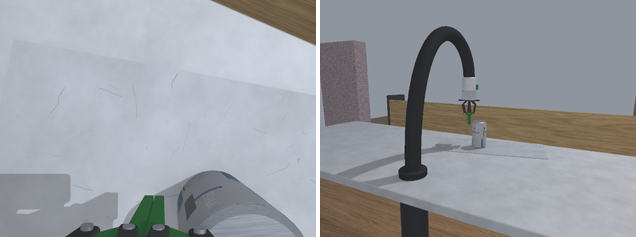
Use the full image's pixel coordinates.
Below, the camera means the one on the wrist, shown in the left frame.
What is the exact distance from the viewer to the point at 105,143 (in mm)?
262

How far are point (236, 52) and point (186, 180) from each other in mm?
129

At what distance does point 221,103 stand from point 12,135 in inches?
7.65

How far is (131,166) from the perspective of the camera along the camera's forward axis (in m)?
0.260

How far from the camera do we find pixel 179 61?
26.3cm

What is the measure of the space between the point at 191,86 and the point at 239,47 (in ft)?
0.197

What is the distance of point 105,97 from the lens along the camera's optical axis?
10.37 inches

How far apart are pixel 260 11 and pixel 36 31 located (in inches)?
31.24

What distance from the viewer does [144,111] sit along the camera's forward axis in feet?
0.856

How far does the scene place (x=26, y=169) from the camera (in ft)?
0.867

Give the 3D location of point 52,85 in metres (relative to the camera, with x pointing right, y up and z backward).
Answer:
(-0.097, 0.031, -0.266)

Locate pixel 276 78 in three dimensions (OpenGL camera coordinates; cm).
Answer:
(11.2, 3.8, -25.8)

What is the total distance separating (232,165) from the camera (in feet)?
0.837

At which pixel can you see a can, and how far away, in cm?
(229, 209), 13.7 cm

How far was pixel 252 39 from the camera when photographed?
26.1 centimetres
